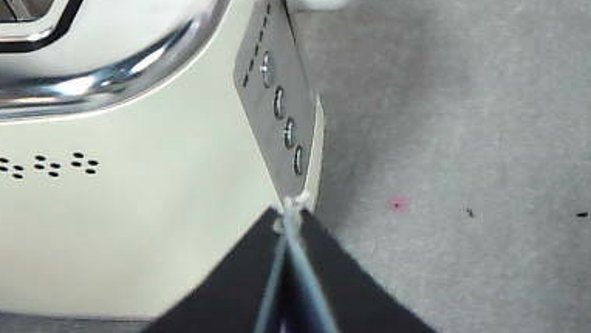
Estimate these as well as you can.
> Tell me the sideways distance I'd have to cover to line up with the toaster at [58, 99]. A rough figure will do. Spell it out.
left by seven centimetres
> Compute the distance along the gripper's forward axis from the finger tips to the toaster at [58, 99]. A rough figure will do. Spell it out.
eight centimetres
